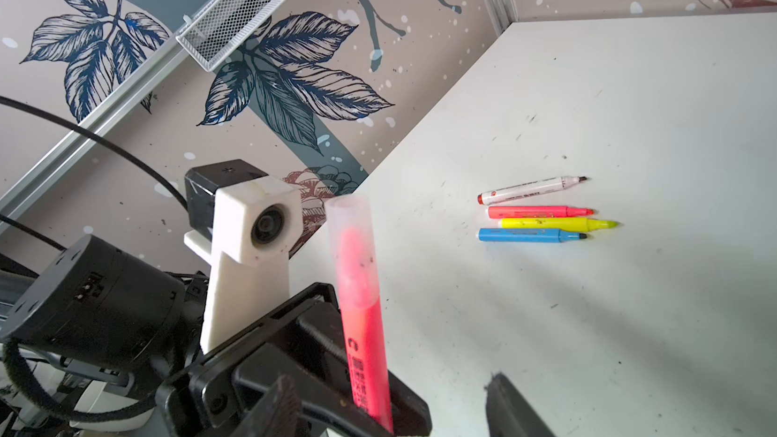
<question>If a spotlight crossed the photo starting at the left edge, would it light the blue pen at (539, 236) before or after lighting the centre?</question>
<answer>after</answer>
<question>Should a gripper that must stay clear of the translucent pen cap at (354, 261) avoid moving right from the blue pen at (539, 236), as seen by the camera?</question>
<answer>no</answer>
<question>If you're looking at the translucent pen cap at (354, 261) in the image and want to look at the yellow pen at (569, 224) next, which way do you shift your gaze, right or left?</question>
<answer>right</answer>
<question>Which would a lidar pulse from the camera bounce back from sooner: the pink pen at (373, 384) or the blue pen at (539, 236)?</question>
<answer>the pink pen</answer>
